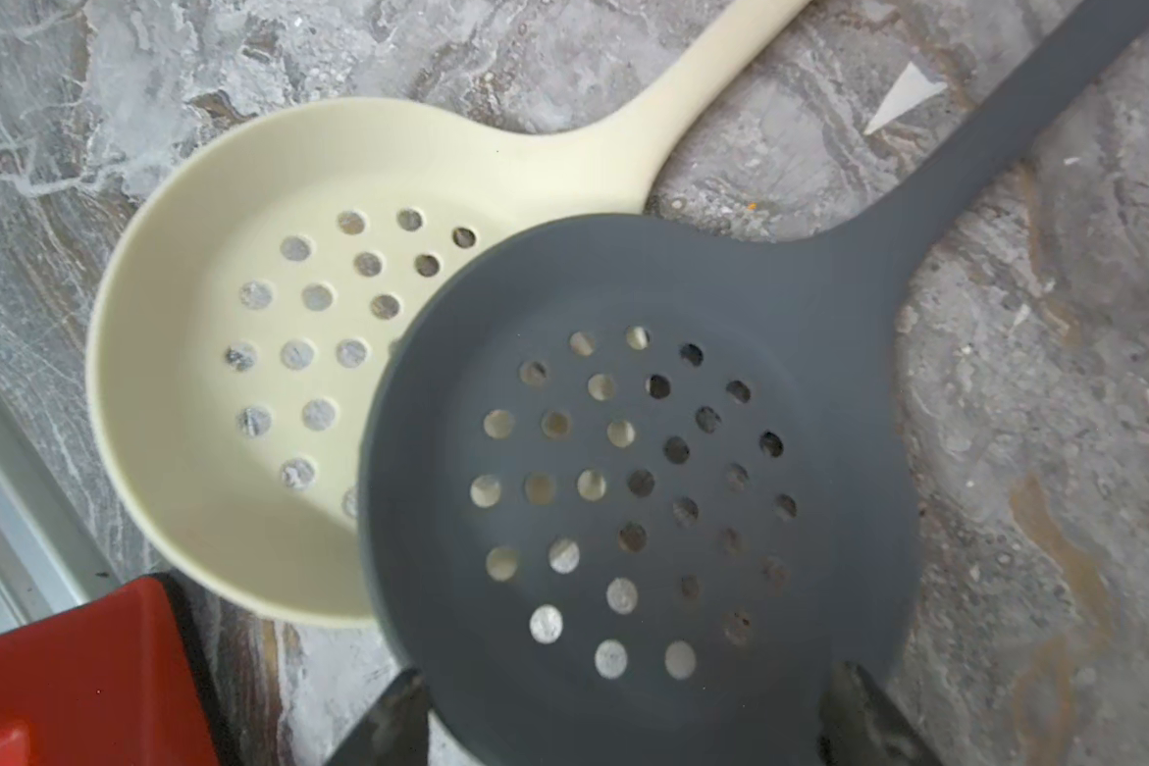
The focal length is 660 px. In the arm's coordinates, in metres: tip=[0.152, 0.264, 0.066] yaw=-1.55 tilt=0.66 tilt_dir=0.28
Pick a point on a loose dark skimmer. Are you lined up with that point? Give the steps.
Loose dark skimmer: at (640, 504)
Where the gripper would land if it went straight down: (659, 665)
Error right in the picture ~ -0.004 m
Error up in the picture ~ 0.024 m
Picture right, in the arm's axes = (cos(yaw), sin(yaw)) = (cos(-1.55), sin(-1.55)) = (0.021, -1.000)
Picture up, in the arm's axes = (-sin(yaw), cos(yaw)) = (1.000, 0.021)
Move = error right * picture right + error up * picture up = -0.004 * (0.021, -1.000) + 0.024 * (1.000, 0.021) = (0.024, 0.005) m
Goal = tip + move = (0.152, 0.264) + (0.024, 0.005) = (0.176, 0.269) m
Distance to move = sqrt(0.024**2 + 0.005**2) = 0.025 m
Lined up (within 0.02 m)? 0.025 >= 0.02, so no
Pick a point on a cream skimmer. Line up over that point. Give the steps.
Cream skimmer: at (241, 360)
Where the gripper would land if it went straight down: (659, 665)
Error right in the picture ~ -0.088 m
Error up in the picture ~ 0.050 m
Picture right, in the arm's axes = (cos(yaw), sin(yaw)) = (cos(-1.55), sin(-1.55)) = (0.021, -1.000)
Picture up, in the arm's axes = (-sin(yaw), cos(yaw)) = (1.000, 0.021)
Move = error right * picture right + error up * picture up = -0.088 * (0.021, -1.000) + 0.050 * (1.000, 0.021) = (0.048, 0.089) m
Goal = tip + move = (0.152, 0.264) + (0.048, 0.089) = (0.200, 0.353) m
Distance to move = sqrt(0.048**2 + 0.089**2) = 0.101 m
Lined up already (within 0.02 m)? 0.101 >= 0.02, so no
